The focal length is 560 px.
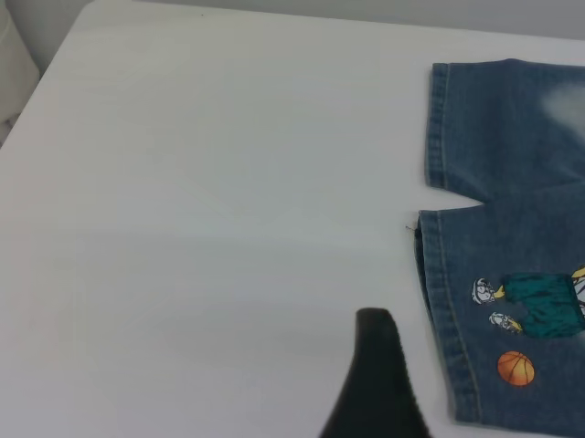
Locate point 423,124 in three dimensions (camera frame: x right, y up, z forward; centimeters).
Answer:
(13.5, 11.0, 60.9)

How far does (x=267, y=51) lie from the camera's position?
0.676 metres

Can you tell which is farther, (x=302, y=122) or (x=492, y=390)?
(x=302, y=122)

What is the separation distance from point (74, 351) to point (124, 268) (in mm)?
81

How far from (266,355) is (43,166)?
29.8cm

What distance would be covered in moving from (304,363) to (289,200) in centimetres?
16.6

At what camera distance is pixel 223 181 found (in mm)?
553

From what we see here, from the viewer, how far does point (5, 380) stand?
42.8 cm

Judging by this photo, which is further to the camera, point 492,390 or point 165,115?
point 165,115

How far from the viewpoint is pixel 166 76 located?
644mm

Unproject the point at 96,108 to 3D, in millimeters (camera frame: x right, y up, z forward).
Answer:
(-218, 127, 608)

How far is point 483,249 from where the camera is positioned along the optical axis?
50.7 cm

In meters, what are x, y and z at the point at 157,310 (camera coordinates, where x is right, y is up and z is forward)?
(-0.117, -0.071, 0.467)

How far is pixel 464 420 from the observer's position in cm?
42.0

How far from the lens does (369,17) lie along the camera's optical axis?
2.519 feet

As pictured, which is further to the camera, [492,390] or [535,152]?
[535,152]

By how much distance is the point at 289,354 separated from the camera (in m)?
0.449

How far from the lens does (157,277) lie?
48.6 centimetres

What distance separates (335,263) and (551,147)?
0.878 feet

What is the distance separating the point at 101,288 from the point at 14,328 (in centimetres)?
7.1

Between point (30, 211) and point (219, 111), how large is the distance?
216mm
